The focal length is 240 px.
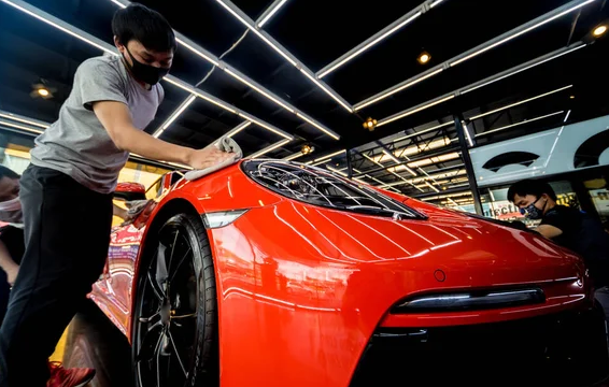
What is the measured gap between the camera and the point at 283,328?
555mm

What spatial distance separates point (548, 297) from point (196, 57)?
209 inches

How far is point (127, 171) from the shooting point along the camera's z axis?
724 cm

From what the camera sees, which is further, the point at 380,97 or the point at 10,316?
the point at 380,97

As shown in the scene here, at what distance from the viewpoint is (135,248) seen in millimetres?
1273

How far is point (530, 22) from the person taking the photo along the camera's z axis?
390cm

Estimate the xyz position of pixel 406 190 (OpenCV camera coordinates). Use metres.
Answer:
(6.29, -0.17, 15.18)

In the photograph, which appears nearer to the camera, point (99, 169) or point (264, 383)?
point (264, 383)

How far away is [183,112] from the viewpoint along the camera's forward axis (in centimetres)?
615

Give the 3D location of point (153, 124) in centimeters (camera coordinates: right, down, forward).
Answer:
(-411, -189, 653)

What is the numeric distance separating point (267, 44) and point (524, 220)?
235 inches

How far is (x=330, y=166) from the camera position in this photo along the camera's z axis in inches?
408

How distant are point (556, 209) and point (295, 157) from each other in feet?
24.9

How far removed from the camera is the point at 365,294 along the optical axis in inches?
19.7

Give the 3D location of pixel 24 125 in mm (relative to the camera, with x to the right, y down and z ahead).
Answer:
(-6860, -1672, 5817)

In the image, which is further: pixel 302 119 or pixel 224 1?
pixel 302 119

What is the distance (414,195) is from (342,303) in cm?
1576

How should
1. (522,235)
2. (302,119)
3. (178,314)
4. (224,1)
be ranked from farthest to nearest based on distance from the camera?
(302,119) > (224,1) > (178,314) > (522,235)

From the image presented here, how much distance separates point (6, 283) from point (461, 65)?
706cm

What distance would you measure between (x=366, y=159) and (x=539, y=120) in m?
5.38

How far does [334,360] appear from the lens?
0.48m

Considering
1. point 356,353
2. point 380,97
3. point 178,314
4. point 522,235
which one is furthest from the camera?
point 380,97

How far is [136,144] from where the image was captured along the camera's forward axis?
2.51 ft
